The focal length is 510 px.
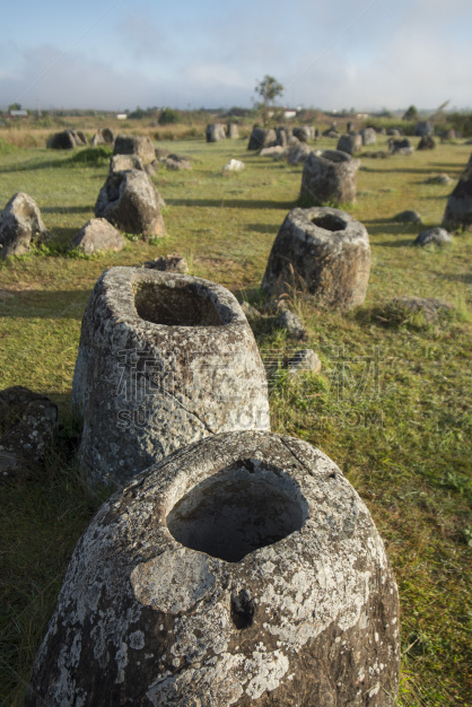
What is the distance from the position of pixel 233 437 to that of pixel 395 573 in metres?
1.53

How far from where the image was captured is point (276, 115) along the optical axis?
122 ft

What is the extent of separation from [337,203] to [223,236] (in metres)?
3.75

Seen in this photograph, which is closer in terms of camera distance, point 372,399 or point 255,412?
point 255,412

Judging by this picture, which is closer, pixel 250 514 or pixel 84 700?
pixel 84 700

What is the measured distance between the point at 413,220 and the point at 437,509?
9.62 metres

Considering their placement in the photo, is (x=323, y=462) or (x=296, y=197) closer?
(x=323, y=462)

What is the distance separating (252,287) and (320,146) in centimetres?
2200

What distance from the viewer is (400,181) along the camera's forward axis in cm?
1788

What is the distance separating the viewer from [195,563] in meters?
1.77

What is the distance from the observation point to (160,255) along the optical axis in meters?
9.16

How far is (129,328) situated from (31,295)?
4.78 metres

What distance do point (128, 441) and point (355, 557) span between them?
1.65 m

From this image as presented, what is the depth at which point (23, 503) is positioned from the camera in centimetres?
342

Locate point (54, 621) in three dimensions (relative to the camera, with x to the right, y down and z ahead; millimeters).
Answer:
(-694, 1027, 1913)

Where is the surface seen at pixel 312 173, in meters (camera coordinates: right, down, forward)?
(1.86, -4.34, 12.75)

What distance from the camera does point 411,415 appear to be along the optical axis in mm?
4817

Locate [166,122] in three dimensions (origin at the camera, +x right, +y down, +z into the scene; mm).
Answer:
(-6395, -21284, 49452)

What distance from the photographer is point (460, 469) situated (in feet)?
13.5

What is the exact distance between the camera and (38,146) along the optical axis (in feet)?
85.7

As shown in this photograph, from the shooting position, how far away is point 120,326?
10.4 ft

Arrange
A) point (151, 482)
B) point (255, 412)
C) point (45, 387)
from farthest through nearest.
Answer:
point (45, 387), point (255, 412), point (151, 482)

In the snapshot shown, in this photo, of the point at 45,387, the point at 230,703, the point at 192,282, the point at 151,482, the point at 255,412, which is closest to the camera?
the point at 230,703
